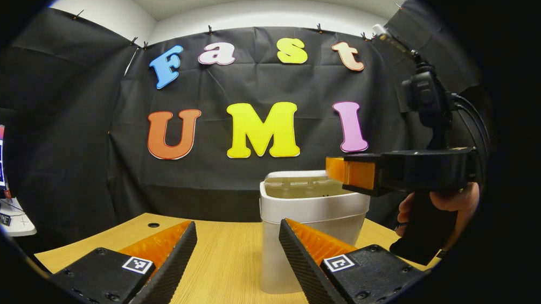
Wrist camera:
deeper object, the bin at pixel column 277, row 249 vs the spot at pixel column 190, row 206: The spot at pixel column 190, row 206
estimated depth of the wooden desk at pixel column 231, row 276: 32.2 centimetres
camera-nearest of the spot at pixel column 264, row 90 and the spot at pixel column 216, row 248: The spot at pixel column 216, row 248
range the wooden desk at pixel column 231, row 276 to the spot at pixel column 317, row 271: 39.8 centimetres
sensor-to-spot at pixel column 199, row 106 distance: 83.5 centimetres
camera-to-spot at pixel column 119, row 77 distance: 69.2 centimetres
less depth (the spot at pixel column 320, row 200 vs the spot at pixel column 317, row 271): The spot at pixel column 317, row 271
